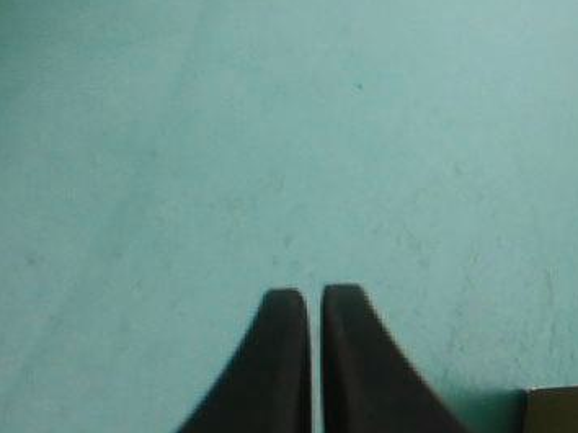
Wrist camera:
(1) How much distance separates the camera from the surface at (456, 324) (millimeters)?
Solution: 381 mm.
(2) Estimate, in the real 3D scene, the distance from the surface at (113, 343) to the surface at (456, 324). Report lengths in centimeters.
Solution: 18 cm.
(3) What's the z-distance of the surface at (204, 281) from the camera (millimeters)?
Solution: 296 mm.
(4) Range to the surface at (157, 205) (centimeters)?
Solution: 29 cm.
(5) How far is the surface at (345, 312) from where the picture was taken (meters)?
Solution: 0.11 m.
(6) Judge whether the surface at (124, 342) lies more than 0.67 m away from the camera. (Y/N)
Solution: N.
